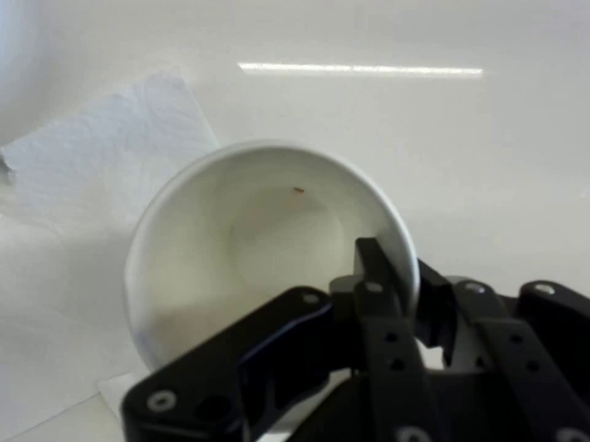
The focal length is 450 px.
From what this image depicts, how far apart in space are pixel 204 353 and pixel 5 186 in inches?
8.66

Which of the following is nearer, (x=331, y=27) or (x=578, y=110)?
(x=331, y=27)

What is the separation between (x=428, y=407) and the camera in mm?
75

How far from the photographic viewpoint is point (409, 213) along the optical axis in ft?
1.077

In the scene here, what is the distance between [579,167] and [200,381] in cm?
35.7

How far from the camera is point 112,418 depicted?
7.9cm

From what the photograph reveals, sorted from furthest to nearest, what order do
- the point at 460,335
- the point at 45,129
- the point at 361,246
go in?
1. the point at 45,129
2. the point at 361,246
3. the point at 460,335

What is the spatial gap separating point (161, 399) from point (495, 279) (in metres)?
0.346

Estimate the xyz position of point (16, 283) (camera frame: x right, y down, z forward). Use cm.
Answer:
(-17.1, 3.9, 27.8)

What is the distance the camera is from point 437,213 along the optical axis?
13.14 inches

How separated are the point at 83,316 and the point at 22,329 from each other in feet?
0.123

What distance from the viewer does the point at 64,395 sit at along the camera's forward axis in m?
0.319

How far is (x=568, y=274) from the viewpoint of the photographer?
39.0 centimetres

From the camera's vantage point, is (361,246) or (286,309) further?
(361,246)

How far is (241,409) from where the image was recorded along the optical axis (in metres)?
0.087

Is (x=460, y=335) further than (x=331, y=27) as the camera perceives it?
No

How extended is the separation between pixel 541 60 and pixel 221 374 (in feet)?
1.021

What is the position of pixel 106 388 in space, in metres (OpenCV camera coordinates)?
(-0.135, 0.119, 0.322)

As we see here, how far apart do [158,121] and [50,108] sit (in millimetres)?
57

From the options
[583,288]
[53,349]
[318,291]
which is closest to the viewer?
[318,291]

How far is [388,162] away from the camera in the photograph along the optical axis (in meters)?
0.308

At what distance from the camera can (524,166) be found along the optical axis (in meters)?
0.334

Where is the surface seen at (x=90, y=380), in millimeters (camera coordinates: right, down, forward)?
(-143, 113, 318)
